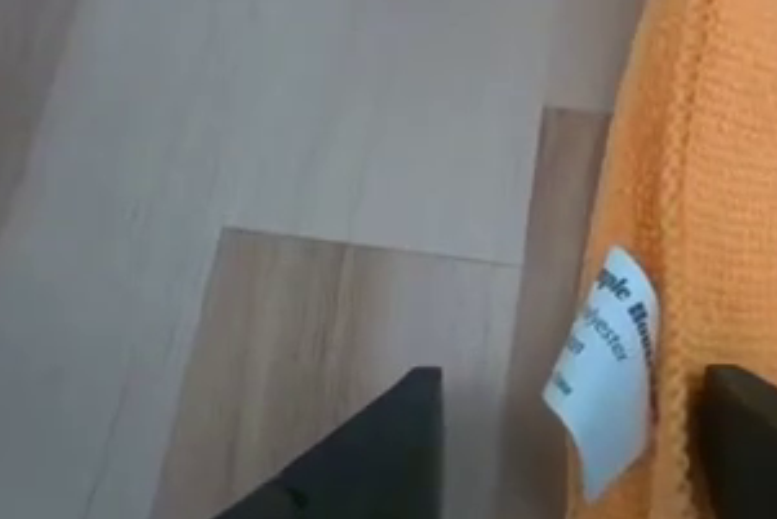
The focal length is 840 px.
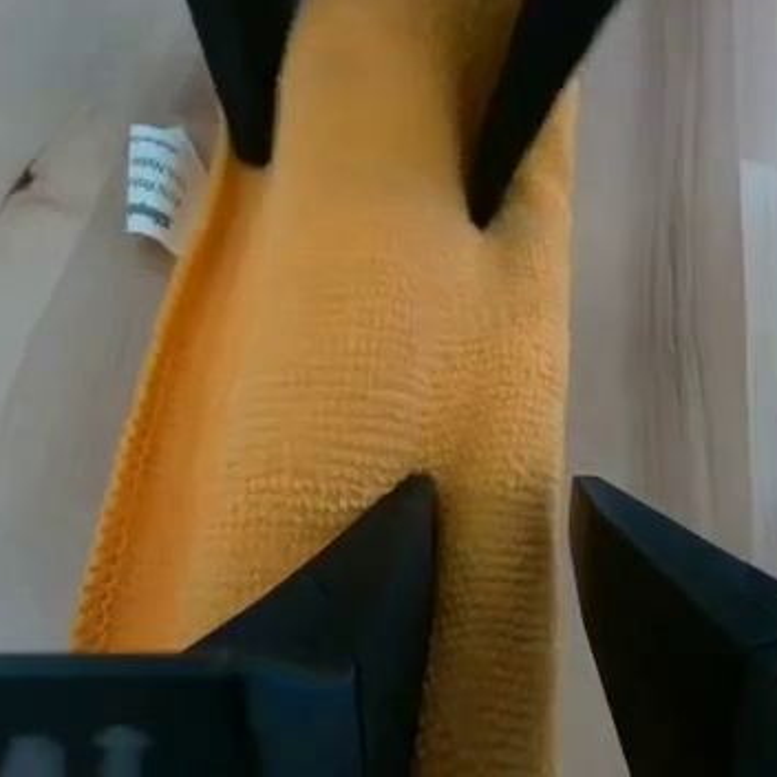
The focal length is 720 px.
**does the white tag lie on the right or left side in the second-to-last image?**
Right

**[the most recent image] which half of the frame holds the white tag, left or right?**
Left

